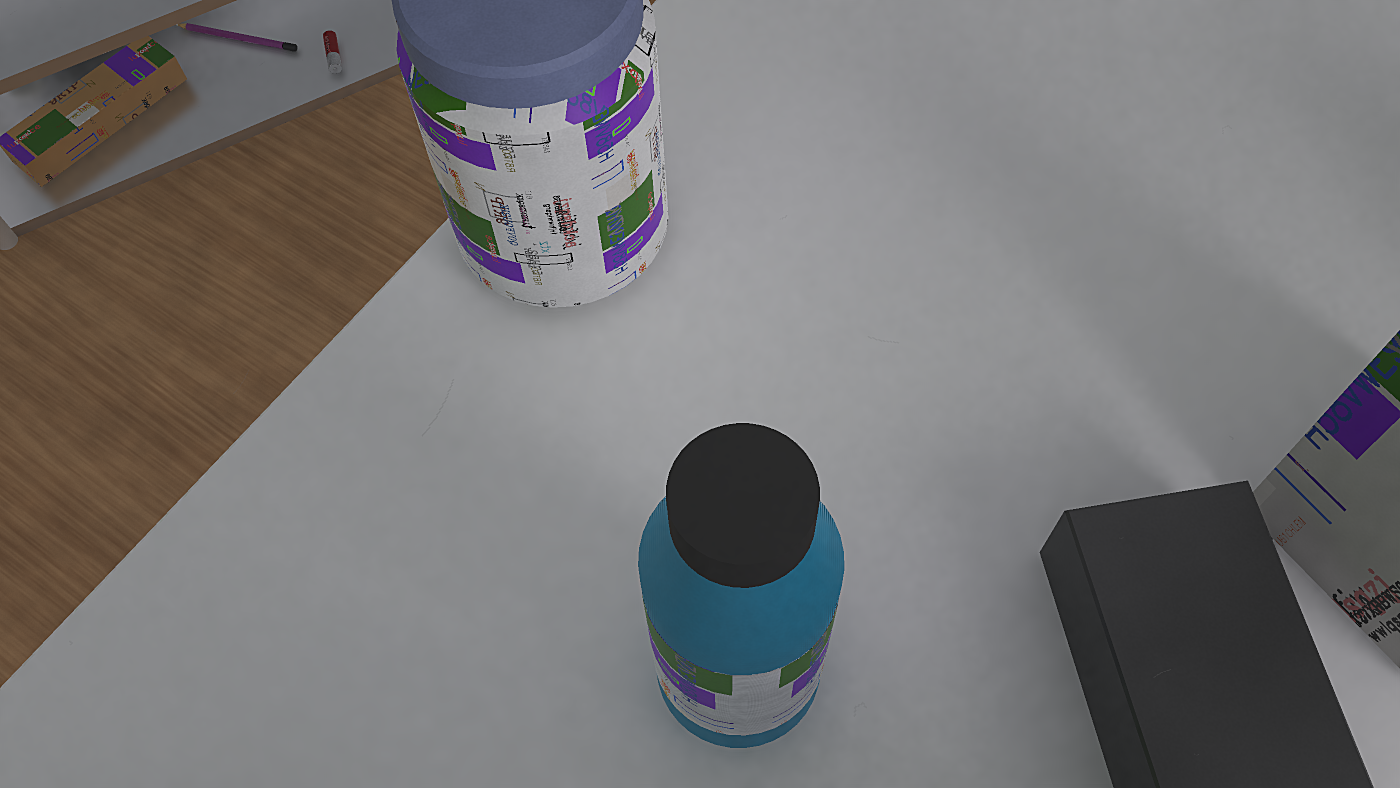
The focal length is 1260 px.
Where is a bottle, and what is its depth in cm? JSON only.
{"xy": [740, 585], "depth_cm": 24.8}
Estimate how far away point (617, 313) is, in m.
0.405
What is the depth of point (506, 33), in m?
0.316
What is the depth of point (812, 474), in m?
0.246
